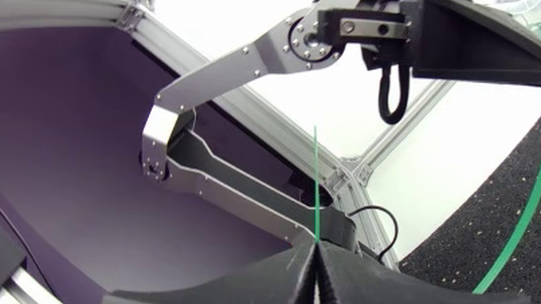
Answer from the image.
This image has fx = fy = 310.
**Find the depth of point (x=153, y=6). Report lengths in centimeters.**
The depth is 69.4 cm.

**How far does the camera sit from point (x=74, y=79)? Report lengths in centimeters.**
It's about 208.0 cm away.

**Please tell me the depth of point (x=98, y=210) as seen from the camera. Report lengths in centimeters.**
Looks like 146.6 cm.

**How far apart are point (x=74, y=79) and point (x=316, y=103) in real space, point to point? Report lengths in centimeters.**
Roughly 223.8 cm.

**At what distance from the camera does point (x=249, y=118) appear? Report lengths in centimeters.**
Estimated at 74.9 cm.

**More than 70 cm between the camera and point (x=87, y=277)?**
Yes

